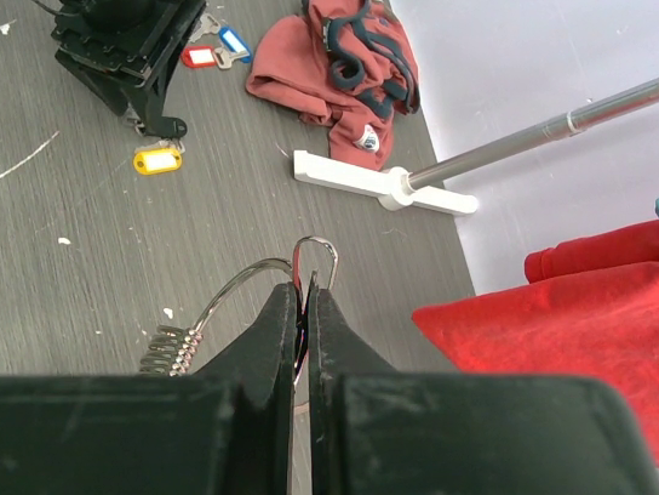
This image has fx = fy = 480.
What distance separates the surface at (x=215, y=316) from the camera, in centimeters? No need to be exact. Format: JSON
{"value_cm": 45}
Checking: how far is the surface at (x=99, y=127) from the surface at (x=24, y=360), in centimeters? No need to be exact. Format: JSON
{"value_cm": 21}
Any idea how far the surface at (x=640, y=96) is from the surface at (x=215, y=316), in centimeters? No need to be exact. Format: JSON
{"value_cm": 45}
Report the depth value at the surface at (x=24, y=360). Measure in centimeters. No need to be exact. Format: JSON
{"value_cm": 34}
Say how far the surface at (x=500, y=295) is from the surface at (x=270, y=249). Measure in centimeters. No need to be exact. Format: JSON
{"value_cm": 24}
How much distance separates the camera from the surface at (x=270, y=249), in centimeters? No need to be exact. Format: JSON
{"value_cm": 52}
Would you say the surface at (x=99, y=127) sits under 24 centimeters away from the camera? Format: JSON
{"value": false}
